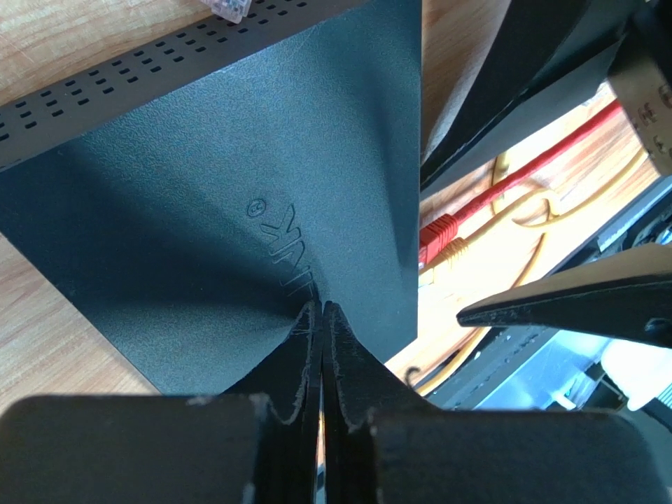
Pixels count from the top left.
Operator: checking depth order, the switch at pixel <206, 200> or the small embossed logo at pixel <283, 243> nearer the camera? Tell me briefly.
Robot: Looks like the switch.
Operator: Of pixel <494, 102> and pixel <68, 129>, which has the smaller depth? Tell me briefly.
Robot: The nearer one is pixel <68, 129>.
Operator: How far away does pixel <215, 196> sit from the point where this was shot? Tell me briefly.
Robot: About 10 centimetres from the camera.
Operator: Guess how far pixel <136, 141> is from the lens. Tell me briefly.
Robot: 9 centimetres or so.
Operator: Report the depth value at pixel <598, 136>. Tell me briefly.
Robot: Depth: 28 centimetres.
